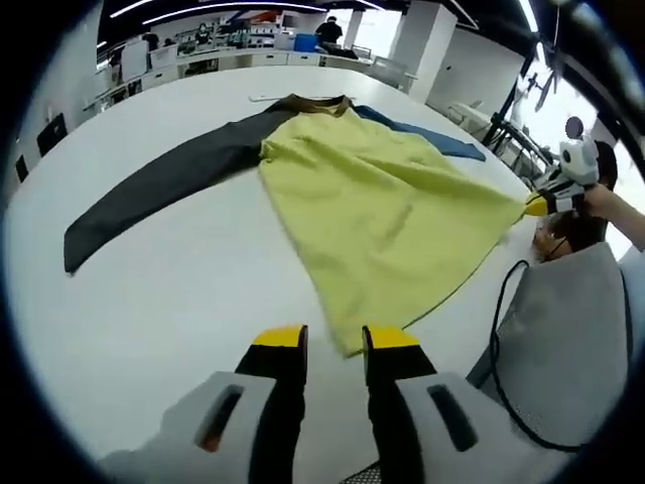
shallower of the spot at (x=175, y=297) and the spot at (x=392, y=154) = the spot at (x=175, y=297)
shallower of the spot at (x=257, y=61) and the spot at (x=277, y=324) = the spot at (x=277, y=324)
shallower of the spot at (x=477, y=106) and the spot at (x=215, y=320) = the spot at (x=215, y=320)
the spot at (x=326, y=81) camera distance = 0.614 m
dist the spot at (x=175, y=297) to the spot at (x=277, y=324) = 0.084 m
